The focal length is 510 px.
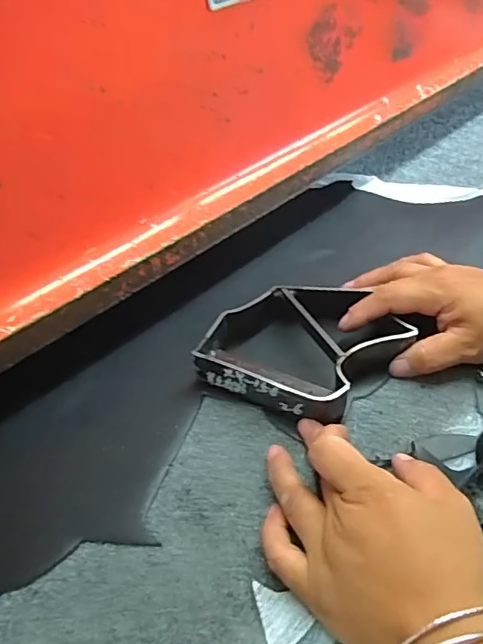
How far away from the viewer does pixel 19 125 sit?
0.308m

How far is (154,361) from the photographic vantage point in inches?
15.40

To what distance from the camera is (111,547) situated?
0.305 metres

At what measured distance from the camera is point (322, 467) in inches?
10.65

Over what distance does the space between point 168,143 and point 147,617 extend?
30.1 centimetres

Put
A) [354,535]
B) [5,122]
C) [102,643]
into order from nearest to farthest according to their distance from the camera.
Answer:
[354,535] < [102,643] < [5,122]

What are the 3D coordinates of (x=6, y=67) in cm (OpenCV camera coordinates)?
(-11.4, -12.8, 29.0)

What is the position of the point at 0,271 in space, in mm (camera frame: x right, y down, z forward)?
(-140, -29, 341)

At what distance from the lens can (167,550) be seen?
0.300 meters

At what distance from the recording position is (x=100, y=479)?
333mm

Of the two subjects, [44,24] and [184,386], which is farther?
[184,386]

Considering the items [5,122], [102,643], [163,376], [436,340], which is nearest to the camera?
[102,643]

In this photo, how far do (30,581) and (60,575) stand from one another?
0.051 feet

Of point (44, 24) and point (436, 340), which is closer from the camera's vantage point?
point (44, 24)

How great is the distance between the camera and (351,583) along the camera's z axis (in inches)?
9.41

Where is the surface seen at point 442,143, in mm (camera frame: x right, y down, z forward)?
(247, -212, 589)

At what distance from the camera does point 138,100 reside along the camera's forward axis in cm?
34.9

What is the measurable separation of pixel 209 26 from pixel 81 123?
0.107 meters

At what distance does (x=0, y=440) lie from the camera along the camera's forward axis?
348 millimetres

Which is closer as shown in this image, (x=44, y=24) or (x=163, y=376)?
(x=44, y=24)

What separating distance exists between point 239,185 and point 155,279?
104mm

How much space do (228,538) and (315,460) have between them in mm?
75

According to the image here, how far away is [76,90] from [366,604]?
31.8 cm
